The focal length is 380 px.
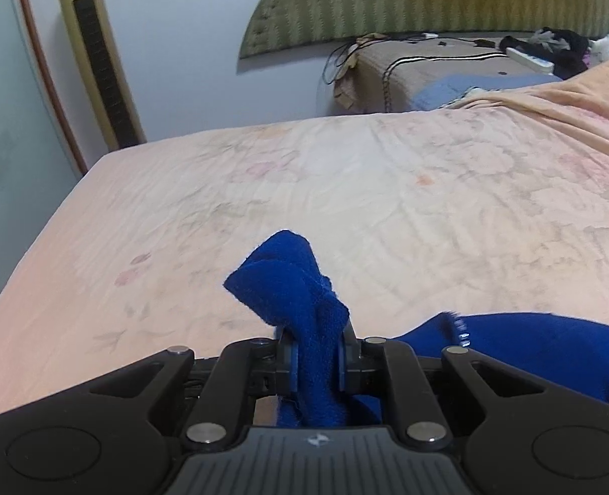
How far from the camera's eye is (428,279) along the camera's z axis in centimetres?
32.3

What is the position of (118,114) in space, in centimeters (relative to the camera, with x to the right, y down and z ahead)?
(-57.4, -40.3, 100.3)

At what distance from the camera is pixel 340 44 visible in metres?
1.201

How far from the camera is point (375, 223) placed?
1.273ft

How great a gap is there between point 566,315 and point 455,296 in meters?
0.106

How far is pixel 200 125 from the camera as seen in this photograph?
4.355 ft

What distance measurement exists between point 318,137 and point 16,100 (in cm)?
106.7

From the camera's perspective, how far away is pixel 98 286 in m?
0.367

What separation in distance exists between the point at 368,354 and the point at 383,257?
253mm

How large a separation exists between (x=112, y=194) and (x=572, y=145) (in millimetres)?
700

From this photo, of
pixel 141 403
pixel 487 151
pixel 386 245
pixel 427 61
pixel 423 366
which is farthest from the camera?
pixel 427 61

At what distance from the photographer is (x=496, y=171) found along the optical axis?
42.9 centimetres

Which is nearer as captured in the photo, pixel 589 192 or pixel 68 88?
pixel 589 192

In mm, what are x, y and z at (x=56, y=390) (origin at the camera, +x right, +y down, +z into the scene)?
(-227, 134, 272)

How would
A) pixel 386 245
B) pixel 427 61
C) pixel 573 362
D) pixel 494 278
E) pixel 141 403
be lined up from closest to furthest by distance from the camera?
pixel 141 403, pixel 573 362, pixel 494 278, pixel 386 245, pixel 427 61

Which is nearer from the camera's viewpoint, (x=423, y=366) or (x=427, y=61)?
(x=423, y=366)

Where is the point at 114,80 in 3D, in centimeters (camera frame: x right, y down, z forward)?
(-57.4, -49.3, 94.0)

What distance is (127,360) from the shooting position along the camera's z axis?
0.295 meters

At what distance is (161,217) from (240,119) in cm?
100.3

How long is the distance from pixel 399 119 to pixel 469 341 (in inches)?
16.25

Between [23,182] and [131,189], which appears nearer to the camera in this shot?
[131,189]

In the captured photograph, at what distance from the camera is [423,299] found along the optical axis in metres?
0.307

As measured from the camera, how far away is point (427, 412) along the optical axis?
0.214 feet
